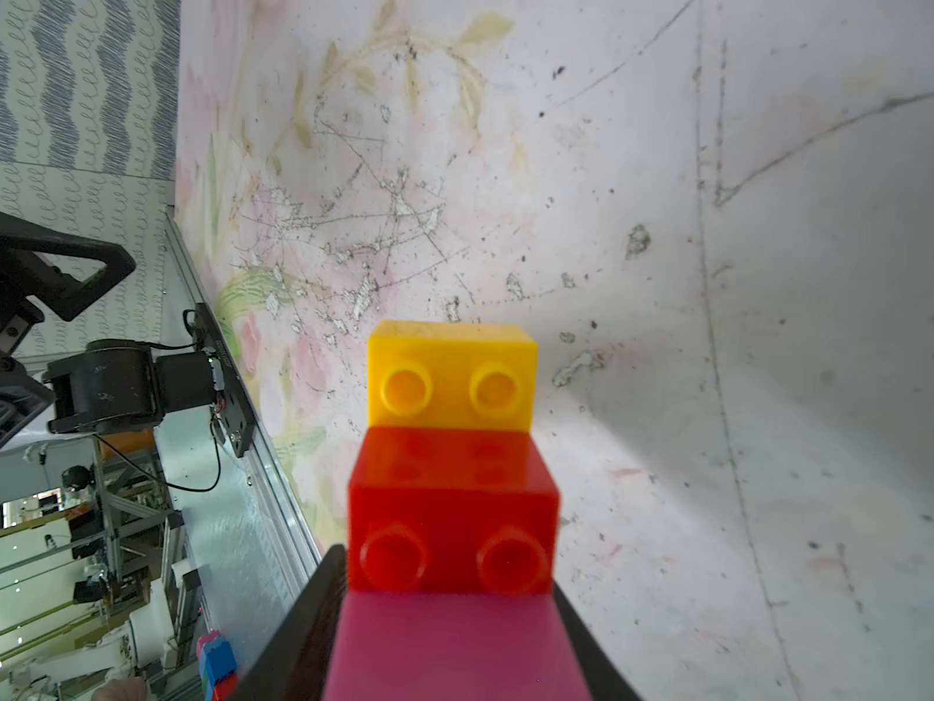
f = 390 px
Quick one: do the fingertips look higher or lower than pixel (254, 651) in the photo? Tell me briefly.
The fingertips are higher in the photo.

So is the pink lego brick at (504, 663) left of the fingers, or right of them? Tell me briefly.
Confirmed: right.

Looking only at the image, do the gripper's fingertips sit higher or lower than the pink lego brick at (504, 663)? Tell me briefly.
In the image, the gripper's fingertips appear higher than the pink lego brick at (504, 663).

